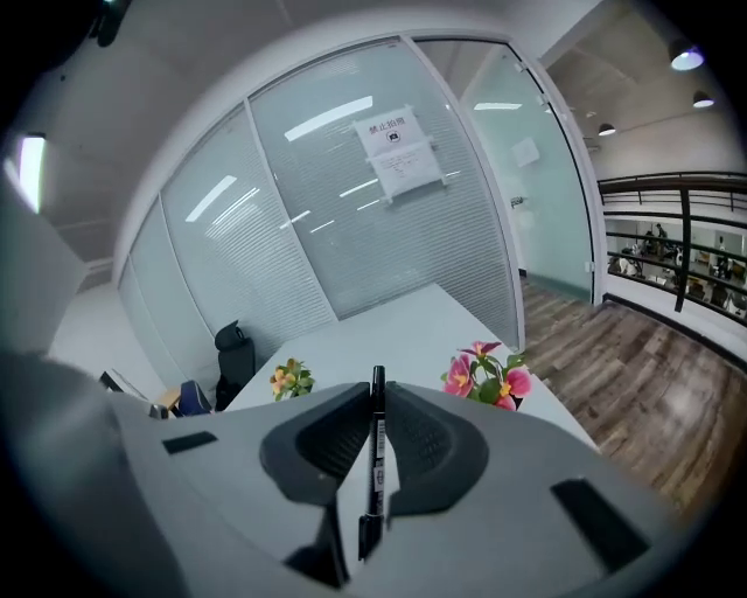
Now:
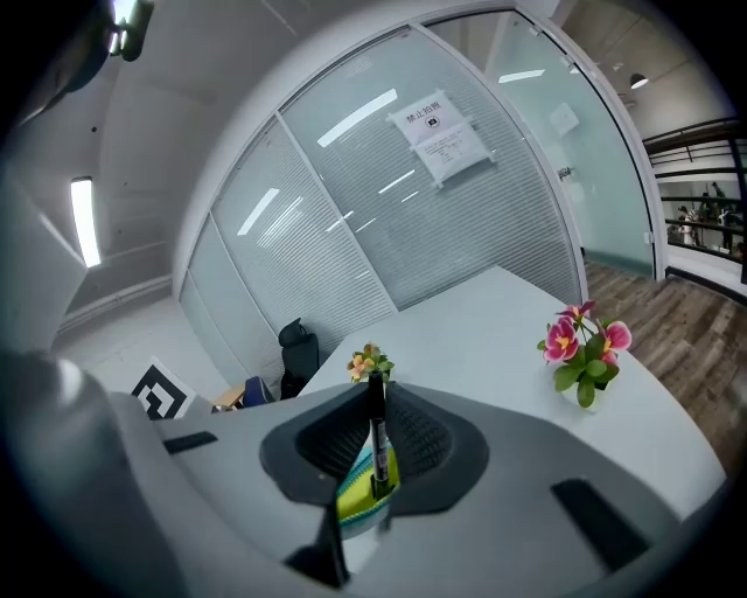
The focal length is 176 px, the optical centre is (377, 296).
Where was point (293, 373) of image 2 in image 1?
[228, 379]
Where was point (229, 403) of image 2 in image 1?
[167, 406]
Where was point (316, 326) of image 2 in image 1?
[254, 330]
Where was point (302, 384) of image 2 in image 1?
[236, 392]
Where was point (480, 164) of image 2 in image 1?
[432, 184]
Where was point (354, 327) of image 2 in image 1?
[292, 334]
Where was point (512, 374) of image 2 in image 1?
hidden
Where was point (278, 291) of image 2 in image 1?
[218, 289]
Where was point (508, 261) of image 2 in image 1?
[448, 279]
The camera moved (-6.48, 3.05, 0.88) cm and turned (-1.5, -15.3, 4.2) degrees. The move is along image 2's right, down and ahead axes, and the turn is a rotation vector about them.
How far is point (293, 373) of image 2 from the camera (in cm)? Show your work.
In image 1: (228, 379)
Lens distortion: too large to triangulate
Depth by eye: about 112.0 cm
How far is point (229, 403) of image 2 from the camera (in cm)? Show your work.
In image 1: (167, 406)
Lens distortion: too large to triangulate
Depth by eye: about 113.2 cm
